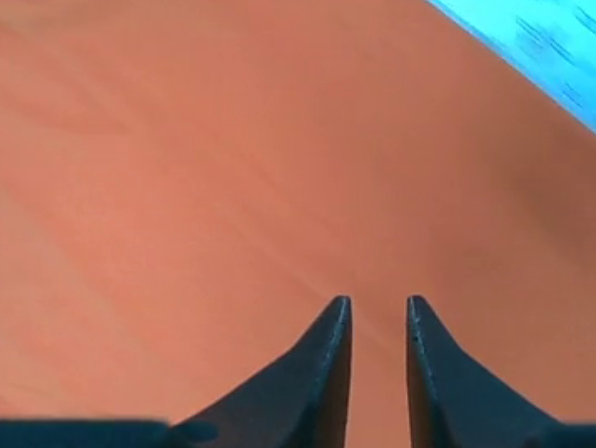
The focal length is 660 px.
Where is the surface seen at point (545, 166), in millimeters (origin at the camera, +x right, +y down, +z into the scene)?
(83, -20, 213)

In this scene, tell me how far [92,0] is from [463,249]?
0.580ft

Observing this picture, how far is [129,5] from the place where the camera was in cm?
26.7

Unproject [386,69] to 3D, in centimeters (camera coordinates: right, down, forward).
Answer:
(3.1, -5.4, 22.9)

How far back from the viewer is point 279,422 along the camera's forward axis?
79 millimetres

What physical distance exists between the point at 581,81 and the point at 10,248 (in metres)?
0.265

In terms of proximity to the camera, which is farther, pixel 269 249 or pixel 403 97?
pixel 269 249

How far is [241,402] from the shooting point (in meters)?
0.089

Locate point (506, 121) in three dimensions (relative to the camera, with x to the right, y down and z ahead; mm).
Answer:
(71, -35, 215)

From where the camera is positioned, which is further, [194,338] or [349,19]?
[194,338]

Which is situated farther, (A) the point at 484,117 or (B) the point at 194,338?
(B) the point at 194,338

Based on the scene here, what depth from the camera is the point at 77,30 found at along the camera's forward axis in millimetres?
280

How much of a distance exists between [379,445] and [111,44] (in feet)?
0.644

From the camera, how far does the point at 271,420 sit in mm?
80

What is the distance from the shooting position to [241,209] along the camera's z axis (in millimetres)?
269

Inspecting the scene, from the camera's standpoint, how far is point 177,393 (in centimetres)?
30.7

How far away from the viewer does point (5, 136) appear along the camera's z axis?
312 millimetres

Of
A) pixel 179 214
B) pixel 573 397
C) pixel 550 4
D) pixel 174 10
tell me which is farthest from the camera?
pixel 179 214

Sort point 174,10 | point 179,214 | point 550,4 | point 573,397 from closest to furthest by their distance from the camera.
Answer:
point 550,4
point 573,397
point 174,10
point 179,214

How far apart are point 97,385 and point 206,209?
0.371 feet

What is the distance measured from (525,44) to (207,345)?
0.590ft

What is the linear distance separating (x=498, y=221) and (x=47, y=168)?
199 mm

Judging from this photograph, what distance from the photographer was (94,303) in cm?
31.4
